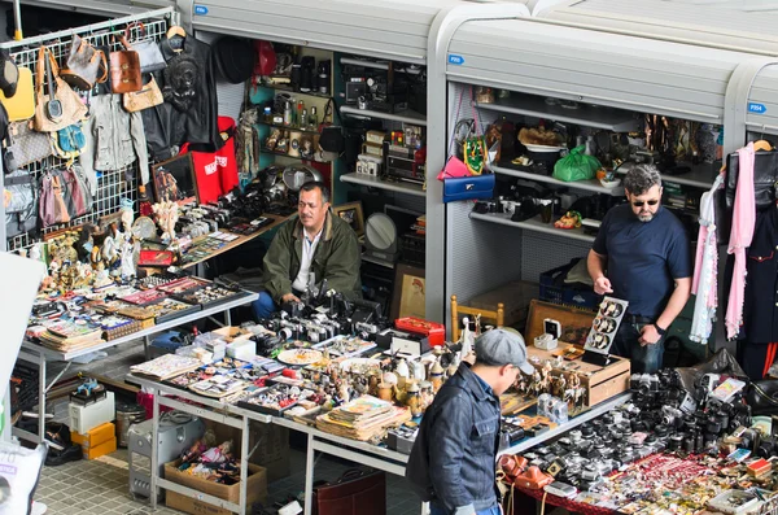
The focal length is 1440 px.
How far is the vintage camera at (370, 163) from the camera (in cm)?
1106.2
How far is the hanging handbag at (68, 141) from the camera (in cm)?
1015.6
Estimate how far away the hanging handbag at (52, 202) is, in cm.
1003.9
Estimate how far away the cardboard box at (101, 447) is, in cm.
947.7
